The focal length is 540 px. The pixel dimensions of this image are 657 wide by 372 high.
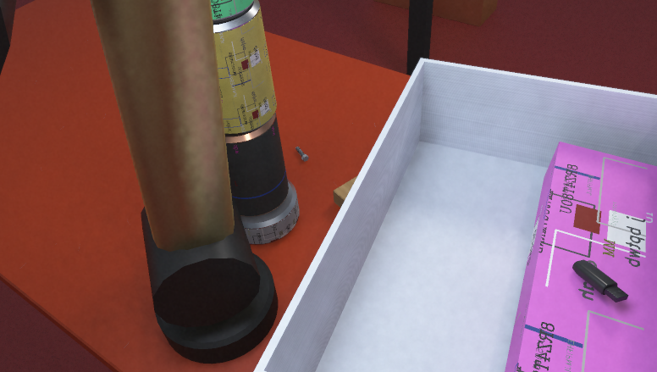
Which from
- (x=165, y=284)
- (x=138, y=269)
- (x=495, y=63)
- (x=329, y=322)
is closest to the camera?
(x=165, y=284)

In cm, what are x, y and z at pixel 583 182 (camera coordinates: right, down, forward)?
(24.8, -0.3, 52.4)

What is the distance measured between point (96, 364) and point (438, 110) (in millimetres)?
1160

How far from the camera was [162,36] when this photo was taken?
0.293 m

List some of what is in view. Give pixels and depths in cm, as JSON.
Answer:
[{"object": "USB stick", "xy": [599, 280], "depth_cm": 42.8}]

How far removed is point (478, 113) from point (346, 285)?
0.856 ft

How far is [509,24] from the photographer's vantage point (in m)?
2.386

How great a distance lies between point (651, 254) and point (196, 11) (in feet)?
1.379

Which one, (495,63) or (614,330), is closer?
(614,330)

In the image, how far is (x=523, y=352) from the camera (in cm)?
40.5

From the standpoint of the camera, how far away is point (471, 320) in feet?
1.647

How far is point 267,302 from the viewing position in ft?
1.626

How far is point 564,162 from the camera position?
54.3cm

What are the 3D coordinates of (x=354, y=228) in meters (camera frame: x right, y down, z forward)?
(0.023, 0.038, 0.487)

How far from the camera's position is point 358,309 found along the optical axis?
0.518 m

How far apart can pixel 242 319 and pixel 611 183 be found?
375mm

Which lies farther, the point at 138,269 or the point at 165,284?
the point at 138,269

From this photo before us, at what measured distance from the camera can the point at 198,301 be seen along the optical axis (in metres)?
0.433
